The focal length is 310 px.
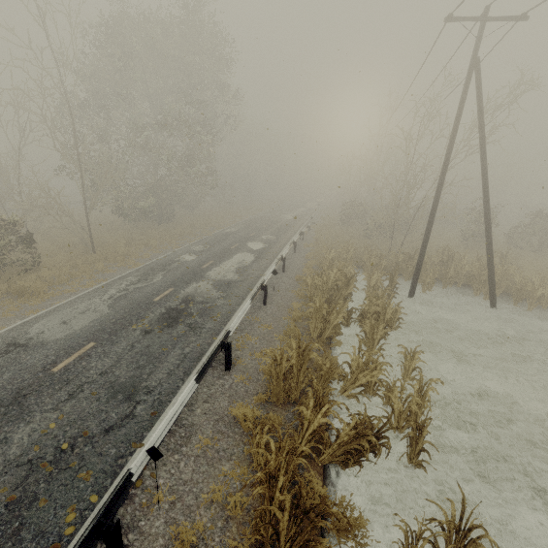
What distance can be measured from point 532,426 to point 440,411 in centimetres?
228

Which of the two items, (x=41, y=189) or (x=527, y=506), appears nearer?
(x=527, y=506)

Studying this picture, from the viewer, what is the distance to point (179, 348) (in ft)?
32.2

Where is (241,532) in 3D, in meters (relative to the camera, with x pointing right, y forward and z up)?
(-0.56, 5.19, -4.26)

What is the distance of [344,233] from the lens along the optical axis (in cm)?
3129

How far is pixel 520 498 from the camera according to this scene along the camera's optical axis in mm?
6806

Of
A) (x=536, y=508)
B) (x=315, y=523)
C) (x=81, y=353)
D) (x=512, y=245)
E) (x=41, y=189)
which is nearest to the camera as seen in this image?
(x=315, y=523)

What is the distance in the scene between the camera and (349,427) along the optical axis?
6.42 meters

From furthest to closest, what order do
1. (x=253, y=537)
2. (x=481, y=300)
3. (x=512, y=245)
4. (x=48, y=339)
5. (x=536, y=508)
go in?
(x=512, y=245) > (x=481, y=300) > (x=48, y=339) > (x=536, y=508) > (x=253, y=537)

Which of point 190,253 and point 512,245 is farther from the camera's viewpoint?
point 512,245

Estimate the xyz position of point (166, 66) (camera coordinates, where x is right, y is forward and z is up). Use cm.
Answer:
(-939, 2608, 1802)

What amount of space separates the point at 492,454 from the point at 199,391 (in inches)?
288

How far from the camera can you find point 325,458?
6.55m

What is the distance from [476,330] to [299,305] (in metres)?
7.67

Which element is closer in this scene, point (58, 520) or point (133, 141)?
point (58, 520)

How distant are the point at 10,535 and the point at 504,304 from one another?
1987 cm

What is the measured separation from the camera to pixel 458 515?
6.36 metres

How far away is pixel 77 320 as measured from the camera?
11.0 meters

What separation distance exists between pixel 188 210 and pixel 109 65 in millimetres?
17912

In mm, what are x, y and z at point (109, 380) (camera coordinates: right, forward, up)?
(-4387, 8081, -2813)

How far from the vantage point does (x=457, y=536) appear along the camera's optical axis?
4.83m
